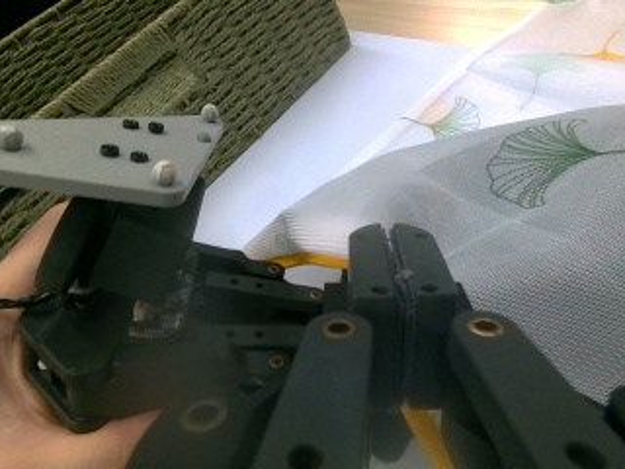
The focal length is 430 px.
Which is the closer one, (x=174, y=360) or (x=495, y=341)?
(x=495, y=341)

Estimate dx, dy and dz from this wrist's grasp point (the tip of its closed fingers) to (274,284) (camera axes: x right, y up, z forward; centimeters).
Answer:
(-3.4, -1.4, 6.4)

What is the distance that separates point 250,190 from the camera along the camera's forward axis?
13.78 inches

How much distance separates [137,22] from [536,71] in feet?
1.484

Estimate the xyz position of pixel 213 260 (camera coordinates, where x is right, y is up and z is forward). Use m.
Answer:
(-0.040, -0.011, 0.179)

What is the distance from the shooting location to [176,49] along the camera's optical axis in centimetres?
32.1

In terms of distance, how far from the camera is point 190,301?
0.149 metres

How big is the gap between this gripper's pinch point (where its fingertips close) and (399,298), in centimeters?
3.0

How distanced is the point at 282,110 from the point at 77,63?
0.887 feet

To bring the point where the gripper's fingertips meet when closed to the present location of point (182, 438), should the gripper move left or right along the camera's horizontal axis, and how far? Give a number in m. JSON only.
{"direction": "left", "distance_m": 0.035}

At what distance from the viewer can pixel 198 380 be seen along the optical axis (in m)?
0.129

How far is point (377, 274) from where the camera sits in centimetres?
8.7

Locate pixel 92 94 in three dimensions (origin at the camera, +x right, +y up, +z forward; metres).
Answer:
(-0.147, 0.094, 0.298)

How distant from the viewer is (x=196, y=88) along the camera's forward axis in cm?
34.1

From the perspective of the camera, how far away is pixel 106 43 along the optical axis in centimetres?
51.0

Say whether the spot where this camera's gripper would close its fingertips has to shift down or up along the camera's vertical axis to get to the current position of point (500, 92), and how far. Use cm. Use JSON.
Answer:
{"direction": "up", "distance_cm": 10.8}

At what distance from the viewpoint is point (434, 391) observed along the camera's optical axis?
0.080m

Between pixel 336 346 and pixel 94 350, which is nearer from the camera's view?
pixel 336 346

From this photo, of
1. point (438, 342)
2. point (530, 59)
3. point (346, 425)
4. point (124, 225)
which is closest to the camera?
point (346, 425)

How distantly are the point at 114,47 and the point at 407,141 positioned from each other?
1.302 feet

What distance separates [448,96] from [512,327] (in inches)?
11.12

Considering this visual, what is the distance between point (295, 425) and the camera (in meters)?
0.053

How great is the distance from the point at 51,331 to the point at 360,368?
10.4 centimetres

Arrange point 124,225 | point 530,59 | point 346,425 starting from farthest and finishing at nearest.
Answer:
point 530,59, point 124,225, point 346,425

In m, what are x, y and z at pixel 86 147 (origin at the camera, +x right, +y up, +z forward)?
(-0.058, 0.022, 0.115)

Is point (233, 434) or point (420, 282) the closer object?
point (233, 434)
